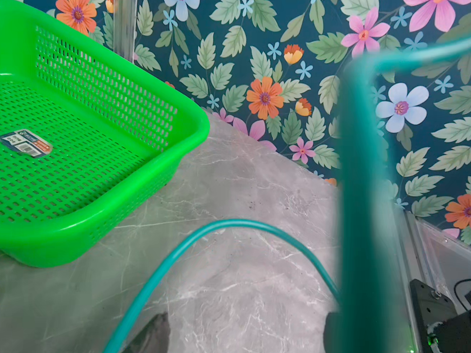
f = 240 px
> how far is the small label seen at (21, 141) in front of gripper along the direction its pointing
Roughly is fine. Say it as you would aloud.
Twenty-four centimetres.
> gripper has to go right for the small label seen at (21, 141)? (yes/no)
No.
